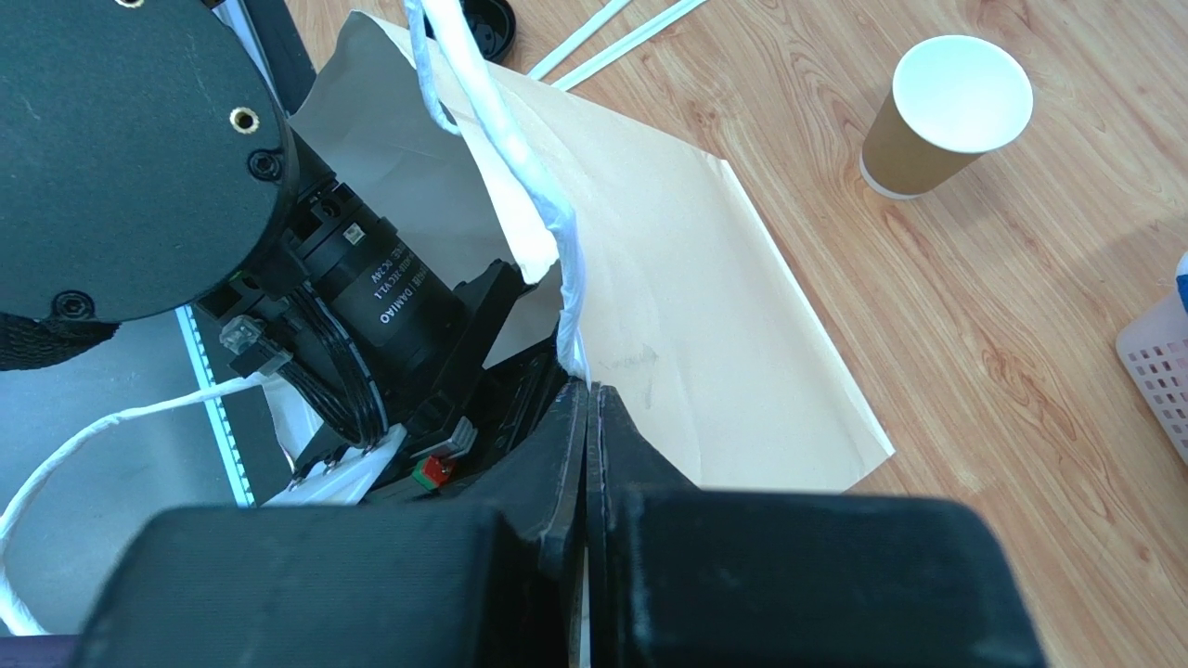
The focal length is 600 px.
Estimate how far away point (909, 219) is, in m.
0.464
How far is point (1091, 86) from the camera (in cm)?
49.2
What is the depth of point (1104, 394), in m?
0.424
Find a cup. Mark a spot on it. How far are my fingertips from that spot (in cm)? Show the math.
Where the fingertips would meet: at (583, 400), depth ≈ 14.9 cm
Cup: at (959, 103), depth ≈ 38.7 cm
Forward = object depth - fingertip depth = 38.7 - 14.9 = 23.8 cm
Right of the fingertips ≈ 24.4 cm
Down from the fingertips ≈ -16.6 cm
Distance = sqrt(forward^2 + right^2 + down^2) = sqrt(23.8^2 + 24.4^2 + (-16.6)^2) = 37.9 cm
